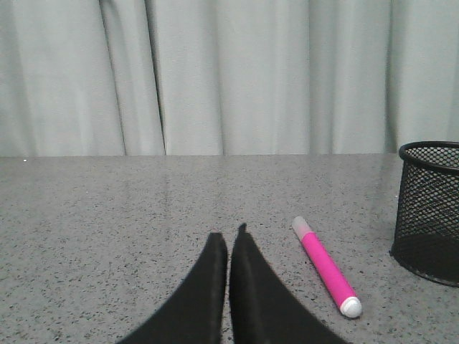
- Is the separation between the pen and the tool tip below 40 cm?
1: No
2: Yes
- 2
- distance from fingertips to the bin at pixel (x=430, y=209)?
1: 23 cm
2: 35 cm
- 1
